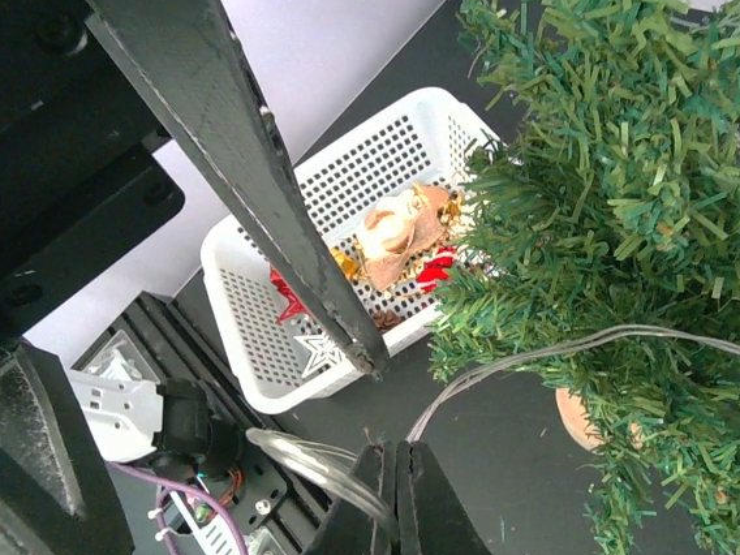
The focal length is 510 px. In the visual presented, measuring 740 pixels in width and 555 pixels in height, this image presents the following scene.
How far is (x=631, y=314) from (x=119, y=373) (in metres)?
0.702

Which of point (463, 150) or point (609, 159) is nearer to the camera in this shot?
point (609, 159)

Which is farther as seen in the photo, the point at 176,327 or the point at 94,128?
the point at 176,327

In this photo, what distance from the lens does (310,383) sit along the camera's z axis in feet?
1.566

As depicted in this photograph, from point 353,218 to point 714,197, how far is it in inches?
21.63

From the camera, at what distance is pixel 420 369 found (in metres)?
0.555

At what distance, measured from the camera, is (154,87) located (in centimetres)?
8.1

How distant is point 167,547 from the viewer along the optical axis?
1.863ft

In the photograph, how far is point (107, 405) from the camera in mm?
424

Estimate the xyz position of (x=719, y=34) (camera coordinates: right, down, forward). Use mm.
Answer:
(87, -60, 125)

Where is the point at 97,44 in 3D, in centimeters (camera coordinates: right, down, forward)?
(-5.0, -4.2, 9.4)

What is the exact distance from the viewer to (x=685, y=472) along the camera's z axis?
21.6 centimetres

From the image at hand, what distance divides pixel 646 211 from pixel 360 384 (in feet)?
1.545

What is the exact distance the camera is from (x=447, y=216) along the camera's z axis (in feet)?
1.979

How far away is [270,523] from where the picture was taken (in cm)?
53.7

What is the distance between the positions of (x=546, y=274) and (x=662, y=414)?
0.221 feet

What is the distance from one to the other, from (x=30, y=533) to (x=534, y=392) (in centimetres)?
48.0

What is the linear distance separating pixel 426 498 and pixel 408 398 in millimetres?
488

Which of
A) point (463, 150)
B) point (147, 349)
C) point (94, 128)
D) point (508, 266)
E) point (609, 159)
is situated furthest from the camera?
point (147, 349)

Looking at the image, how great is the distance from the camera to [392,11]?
830 millimetres

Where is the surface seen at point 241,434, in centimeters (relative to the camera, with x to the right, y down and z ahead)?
(-14.8, 18.1, 58.4)

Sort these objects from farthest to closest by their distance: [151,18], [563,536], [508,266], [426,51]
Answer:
[426,51], [563,536], [508,266], [151,18]

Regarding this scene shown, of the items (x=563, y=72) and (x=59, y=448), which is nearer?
(x=59, y=448)
